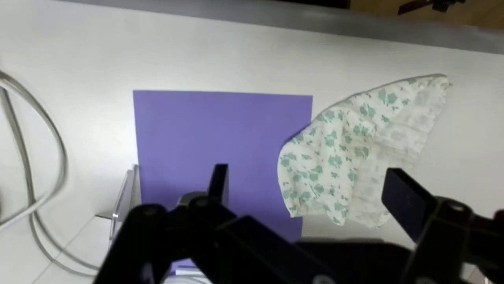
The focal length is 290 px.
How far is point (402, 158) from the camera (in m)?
0.441
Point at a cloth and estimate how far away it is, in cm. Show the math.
Location: (364, 137)
Opposite edges: (313, 119), (411, 167)
Size in the image = √((411 - 313)² + (167 - 119)²) = 109 px
Physical size ≈ 17.2 cm
Distance from the camera = focal length · physical size / size in the image = 290 · 17.2 / 109 = 45.8 cm
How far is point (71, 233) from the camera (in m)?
0.469
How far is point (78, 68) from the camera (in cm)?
40.1
